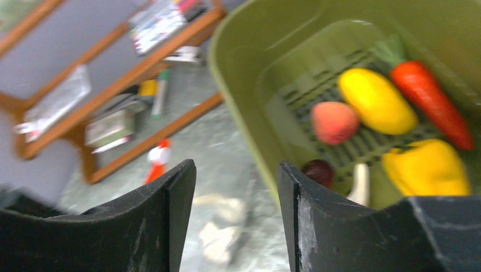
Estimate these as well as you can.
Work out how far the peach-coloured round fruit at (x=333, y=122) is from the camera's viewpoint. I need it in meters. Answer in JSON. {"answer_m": 0.35}
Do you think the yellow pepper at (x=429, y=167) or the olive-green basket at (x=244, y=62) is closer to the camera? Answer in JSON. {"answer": "yellow pepper"}
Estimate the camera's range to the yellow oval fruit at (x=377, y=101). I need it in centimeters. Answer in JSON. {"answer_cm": 34}
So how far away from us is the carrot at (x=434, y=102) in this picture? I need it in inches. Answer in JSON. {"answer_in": 13}
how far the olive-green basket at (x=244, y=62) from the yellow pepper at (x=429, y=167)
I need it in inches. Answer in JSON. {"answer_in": 12}
